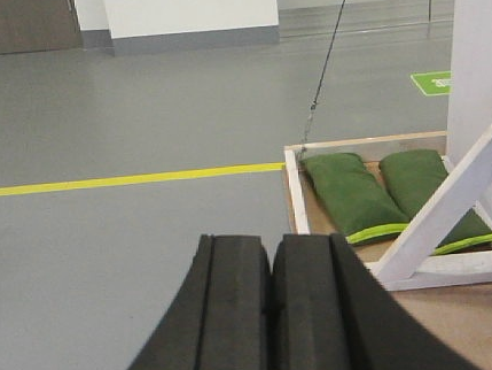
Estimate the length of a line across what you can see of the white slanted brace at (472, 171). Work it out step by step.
Real span: about 8.5 cm
Opposite edges: (460, 161), (489, 185)
Span in the image = sqrt((489 - 460)^2 + (185 - 161)^2) = 38 px
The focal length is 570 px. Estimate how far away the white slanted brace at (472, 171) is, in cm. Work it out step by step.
Depth = focal length * real span / span in the image = 570 * 8.5 / 38 = 127.5 cm
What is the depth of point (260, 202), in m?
1.837
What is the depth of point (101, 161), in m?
2.199
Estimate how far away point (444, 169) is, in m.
1.761
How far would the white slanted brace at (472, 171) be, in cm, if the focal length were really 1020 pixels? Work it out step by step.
Depth = focal length * real span / span in the image = 1020 * 8.5 / 38 = 228.2 cm
